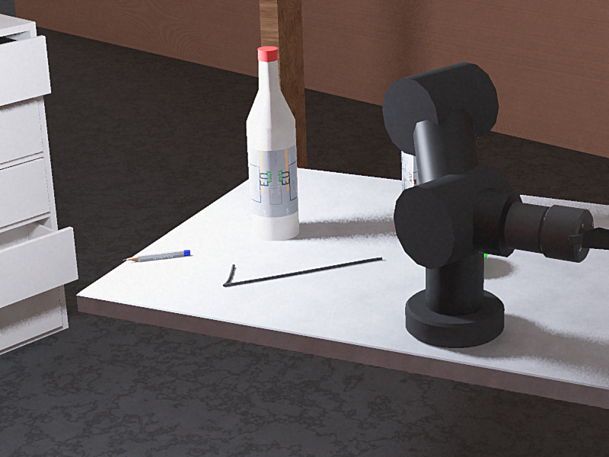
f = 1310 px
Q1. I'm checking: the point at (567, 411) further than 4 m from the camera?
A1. no

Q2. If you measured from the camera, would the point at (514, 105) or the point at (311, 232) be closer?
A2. Should be the point at (311, 232).

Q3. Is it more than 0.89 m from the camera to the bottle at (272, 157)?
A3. yes

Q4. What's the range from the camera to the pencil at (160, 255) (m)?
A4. Around 2.02 m.

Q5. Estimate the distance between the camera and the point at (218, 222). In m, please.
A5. About 2.16 m from the camera.

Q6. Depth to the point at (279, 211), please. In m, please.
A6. Looks like 2.06 m.

